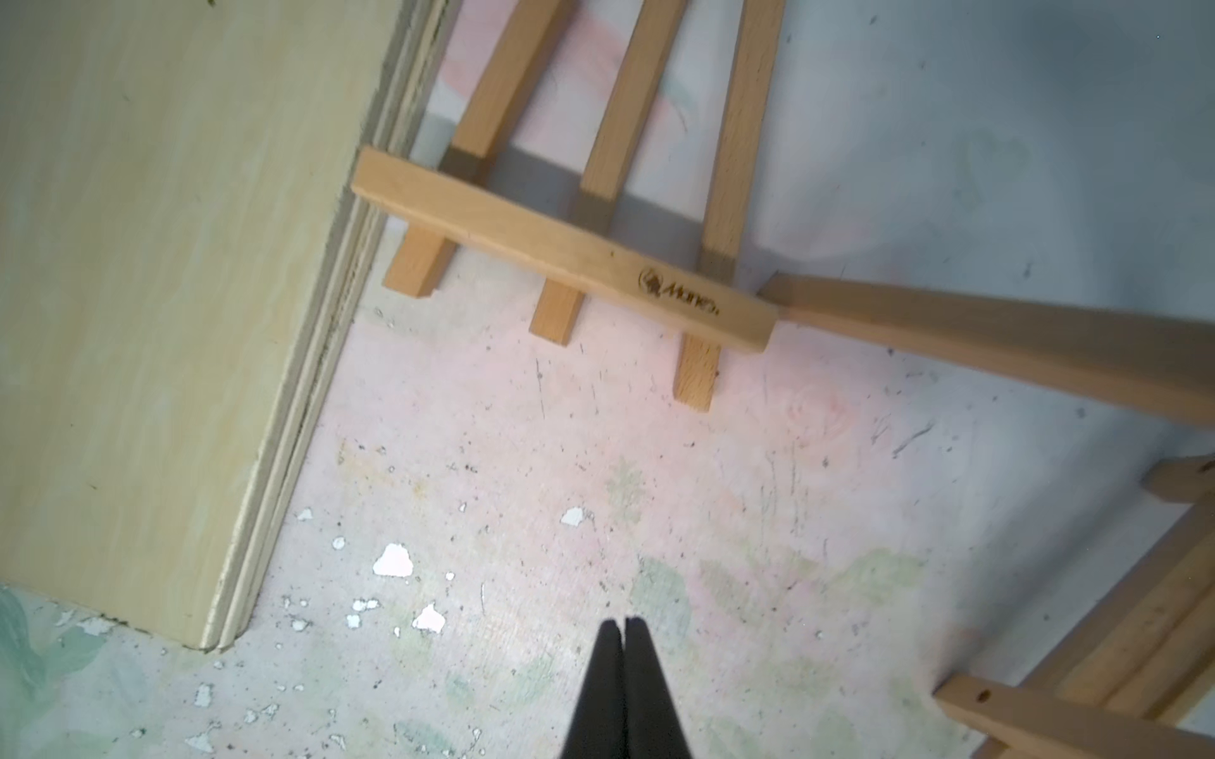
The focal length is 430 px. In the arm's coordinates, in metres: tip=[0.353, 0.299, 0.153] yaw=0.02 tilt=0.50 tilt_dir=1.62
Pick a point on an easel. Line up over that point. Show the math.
Easel: at (566, 246)
Going straight down, the gripper lands at: (617, 499)
Offset right in the picture ≈ -0.023 m
Offset up in the picture ≈ 0.113 m
Picture right, in the arm's axes = (cos(yaw), sin(yaw)) = (cos(0.02), sin(0.02)) = (1.000, 0.020)
Picture up, in the arm's axes = (-sin(yaw), cos(yaw)) = (-0.020, 1.000)
Move = offset right × picture right + offset up × picture up = -0.023 × (1.000, 0.020) + 0.113 × (-0.020, 1.000) = (-0.025, 0.113) m
Target = tip + move = (0.353, 0.299) + (-0.025, 0.113) = (0.328, 0.412) m
Distance to move = √((-0.025)² + 0.113²) = 0.116 m
Already lined up (within 0.02 m)? 0.116 ≥ 0.02, so no
